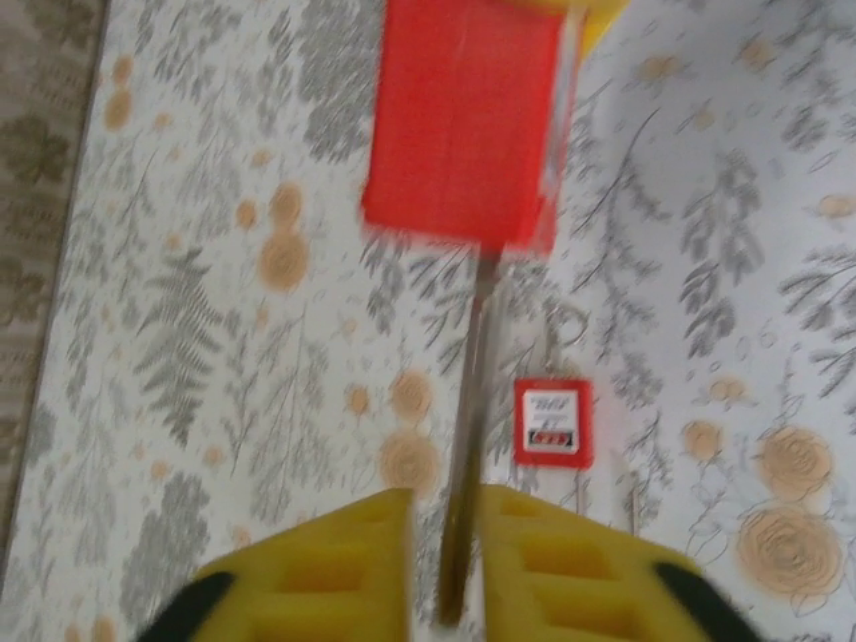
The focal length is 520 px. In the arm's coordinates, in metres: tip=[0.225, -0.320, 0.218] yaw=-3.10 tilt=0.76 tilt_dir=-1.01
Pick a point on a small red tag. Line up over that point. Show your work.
Small red tag: at (553, 421)
Where the gripper would land: (606, 451)
Error right in the image ≈ -0.022 m
Error up in the image ≈ 0.015 m
Image right, in the arm's axes = (cos(yaw), sin(yaw)) = (cos(-3.10), sin(-3.10)) = (-0.999, -0.042)
Image up, in the arm's axes = (-sin(yaw), cos(yaw)) = (0.042, -0.999)
Move = error right × image right + error up × image up = -0.022 × (-0.999, -0.042) + 0.015 × (0.042, -0.999) = (0.023, -0.014) m
New position = tip + move = (0.225, -0.320) + (0.023, -0.014) = (0.248, -0.334) m
Distance to move = √(0.023² + (-0.014)²) = 0.027 m
Already lined up (within 0.02 m)? 0.027 ≥ 0.02, so no
